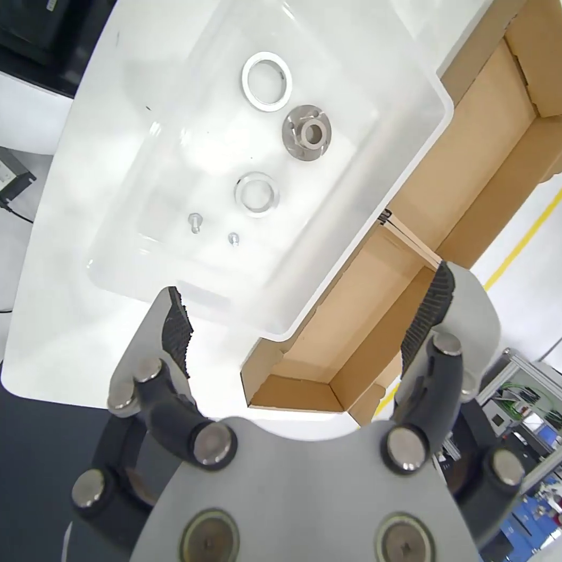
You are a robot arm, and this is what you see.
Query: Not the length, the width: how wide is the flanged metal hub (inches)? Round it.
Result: 2 in
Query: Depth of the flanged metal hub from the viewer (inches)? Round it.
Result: 10 in
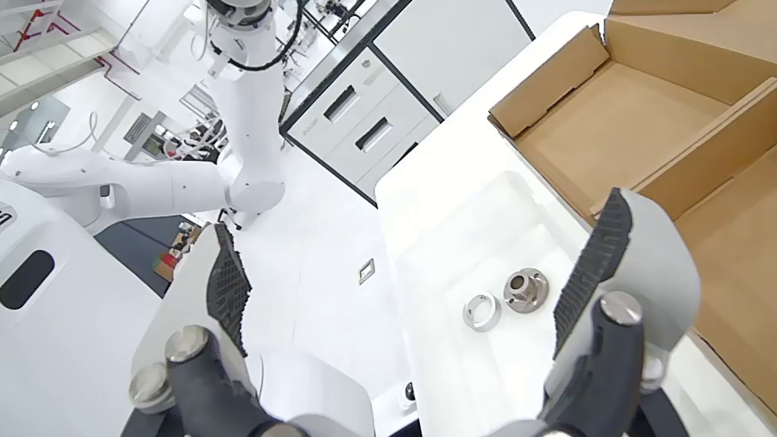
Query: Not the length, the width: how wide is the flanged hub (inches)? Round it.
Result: 2 in
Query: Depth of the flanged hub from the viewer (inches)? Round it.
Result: 17 in
